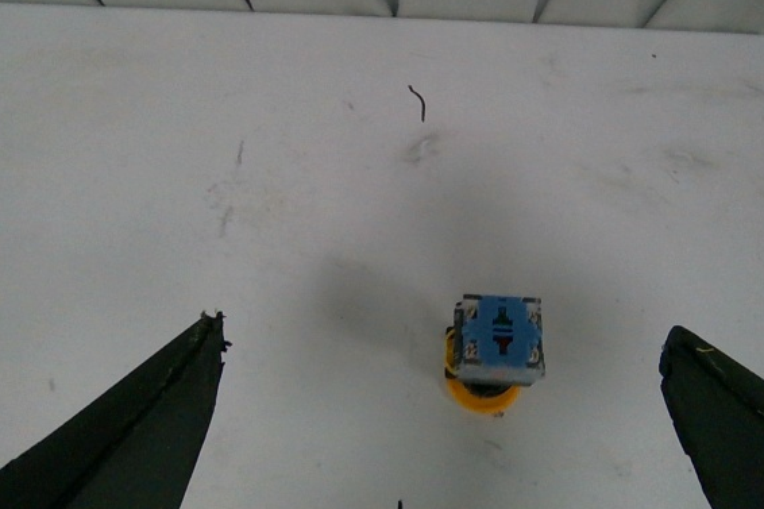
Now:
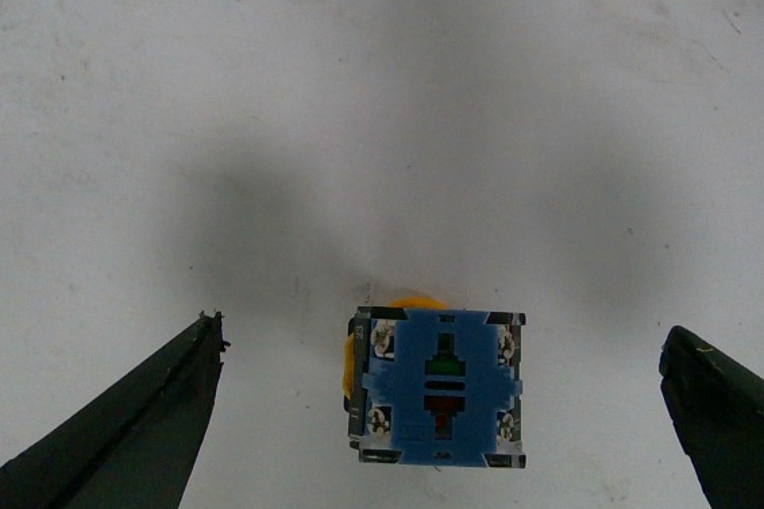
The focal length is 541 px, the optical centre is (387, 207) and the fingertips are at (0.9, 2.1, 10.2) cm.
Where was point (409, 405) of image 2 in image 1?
[485, 339]
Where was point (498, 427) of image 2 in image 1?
[530, 351]
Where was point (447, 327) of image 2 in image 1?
[502, 303]
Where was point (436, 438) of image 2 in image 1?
[499, 354]
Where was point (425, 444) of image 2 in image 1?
[494, 357]
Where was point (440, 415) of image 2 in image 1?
[501, 343]
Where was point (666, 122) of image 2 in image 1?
[635, 235]
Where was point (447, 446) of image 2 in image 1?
[505, 358]
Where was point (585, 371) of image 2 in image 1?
[594, 390]
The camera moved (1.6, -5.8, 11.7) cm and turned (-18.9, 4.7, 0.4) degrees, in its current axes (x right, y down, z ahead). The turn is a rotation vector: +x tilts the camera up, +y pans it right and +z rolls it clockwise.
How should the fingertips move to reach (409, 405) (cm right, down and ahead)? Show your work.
Match in image 1: (485, 339)
Lens distortion: small
Without the rotation = (485, 339) rotated by (18.9, -4.7, -0.4) degrees = (438, 157)
Shift in y = 157 - 405 = -248 px
Pixels from centre = 157 - 207 = -50 px
Depth = (focal length × move down - pixels from centre × move ahead) / shift = (541 × (-5.8) - (-50) × 11.7) / (-248) = (-3137.8 - (-585)) / (-248) = -2552.8 / (-248) = 10.3 cm
Right of the camera = (x - centre x) × depth / focal length = (409 - 387) × 10.3 / 541 = 0.4 cm
Down from the camera = (y - centre y) × depth / focal length = (405 - 207) × 10.3 / 541 = 3.8 cm
Offset = (right, down, depth) - fingertips = (0.4, 3.8, 10.3) - (0.9, 2.1, 10.2) = (-0.5, 1.7, 0.1) cm
Between the fingers? maybe
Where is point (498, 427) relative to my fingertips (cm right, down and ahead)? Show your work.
Match in image 1: (530, 351)
Lens distortion: small
Without the rotation = (530, 351) rotated by (18.9, -4.7, -0.4) degrees = (480, 167)
Shift in y = 167 - 427 = -260 px
Pixels from centre = 167 - 207 = -40 px
Depth = (focal length × move down - pixels from centre × move ahead) / shift = (541 × (-5.8) - (-40) × 11.7) / (-260) = (-3137.8 - (-468)) / (-260) = -2669.8 / (-260) = 10.3 cm
Right of the camera = (x - centre x) × depth / focal length = (498 - 387) × 10.3 / 541 = 2.1 cm
Down from the camera = (y - centre y) × depth / focal length = (427 - 207) × 10.3 / 541 = 4.2 cm
Offset = (right, down, depth) - fingertips = (2.1, 4.2, 10.3) - (0.9, 2.1, 10.2) = (1.2, 2.1, 0.1) cm
Between the fingers? no
